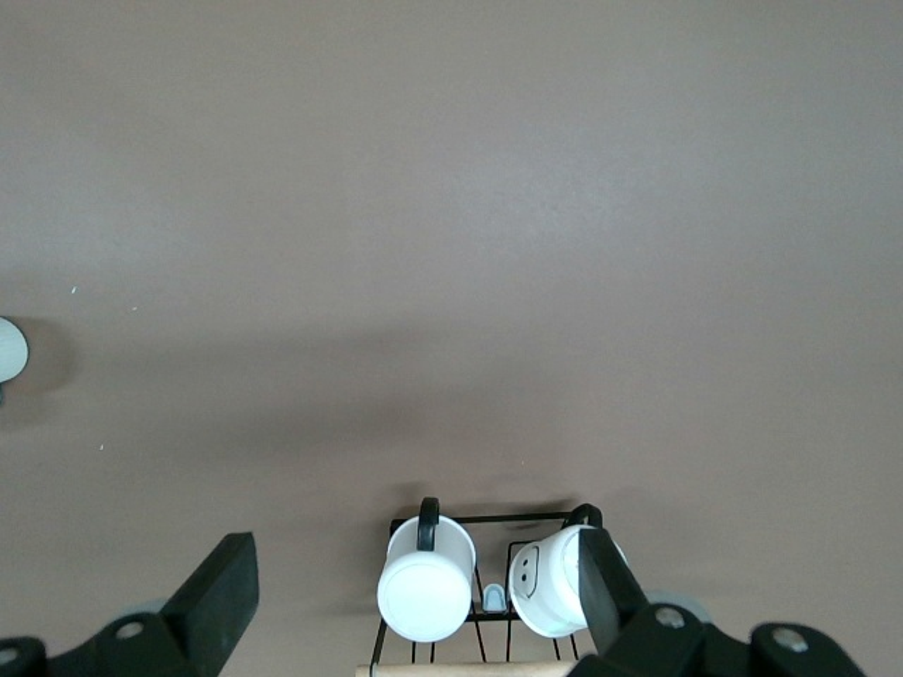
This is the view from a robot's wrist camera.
Query: Ignore everything else; how wide is the cup @ column 425, row 598?
Result: Probably around 0.081 m.
Query: Along the viewing direction, how far away is the cup @ column 425, row 598?
Result: About 0.483 m from the camera.
